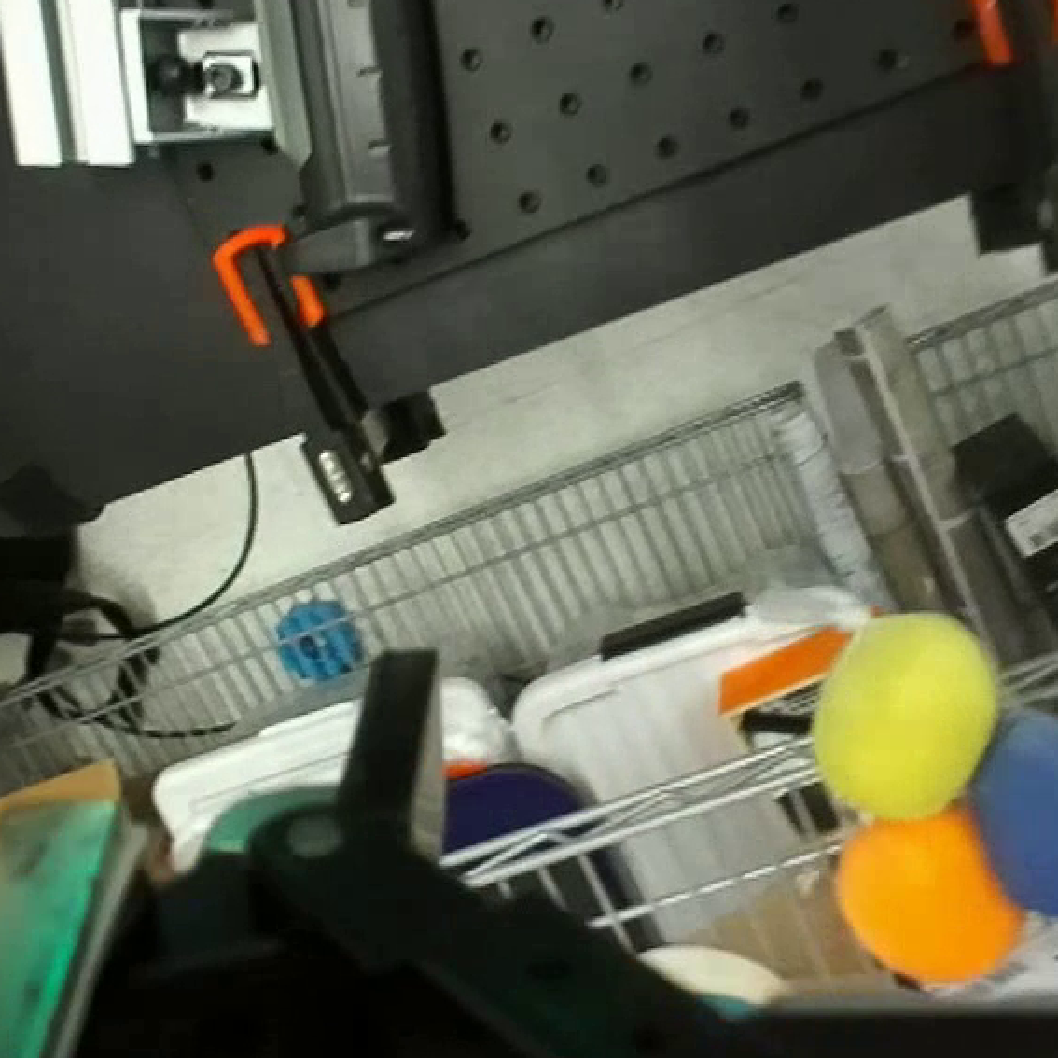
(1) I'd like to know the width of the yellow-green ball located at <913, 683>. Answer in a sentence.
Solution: The real width of the yellow-green ball located at <913, 683> is roughly 6.4 cm.
